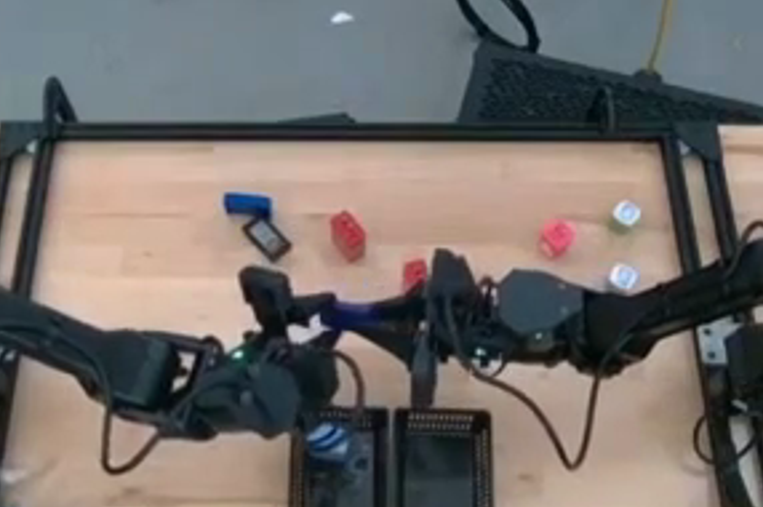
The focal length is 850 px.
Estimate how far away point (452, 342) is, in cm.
83.0
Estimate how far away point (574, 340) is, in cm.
79.6
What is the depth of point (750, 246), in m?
0.710
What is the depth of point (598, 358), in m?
0.806
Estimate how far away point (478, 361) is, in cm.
84.8
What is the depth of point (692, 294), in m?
0.744
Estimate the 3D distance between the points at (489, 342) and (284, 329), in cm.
20.0
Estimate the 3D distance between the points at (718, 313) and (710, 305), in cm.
2.0
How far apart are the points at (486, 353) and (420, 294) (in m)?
0.088
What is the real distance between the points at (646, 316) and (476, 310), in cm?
15.7
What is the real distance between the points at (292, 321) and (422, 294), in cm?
13.5
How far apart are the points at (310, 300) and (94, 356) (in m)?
0.236
